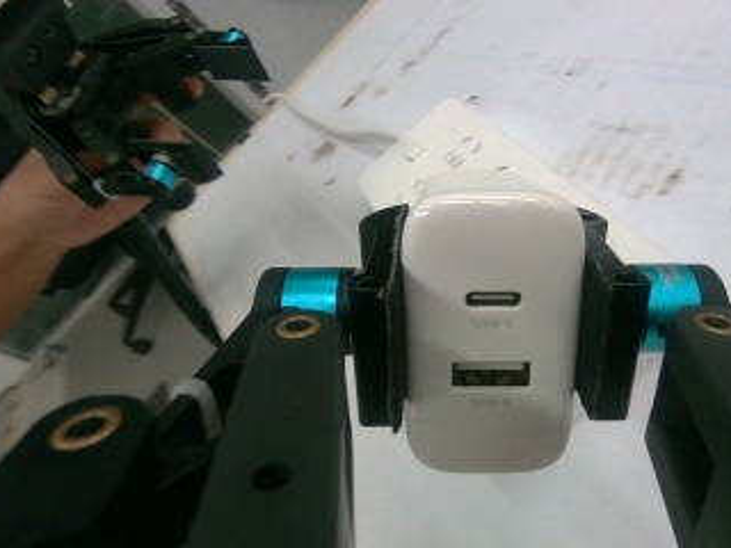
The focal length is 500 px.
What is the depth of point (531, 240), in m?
0.092
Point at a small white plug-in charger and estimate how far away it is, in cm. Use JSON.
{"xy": [489, 240], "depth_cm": 9.2}
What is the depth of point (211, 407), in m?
0.073
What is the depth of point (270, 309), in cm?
8.9
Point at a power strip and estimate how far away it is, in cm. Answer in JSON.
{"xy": [453, 142], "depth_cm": 30.1}
